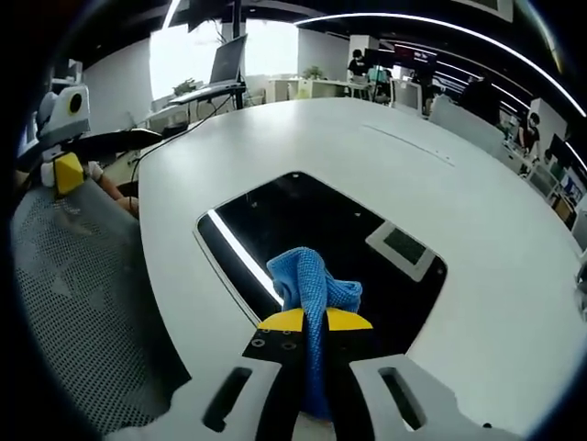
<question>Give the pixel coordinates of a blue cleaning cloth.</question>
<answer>310,280</answer>
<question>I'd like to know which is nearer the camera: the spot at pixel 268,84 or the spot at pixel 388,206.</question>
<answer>the spot at pixel 388,206</answer>
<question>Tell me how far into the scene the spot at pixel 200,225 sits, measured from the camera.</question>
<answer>18.8 cm</answer>
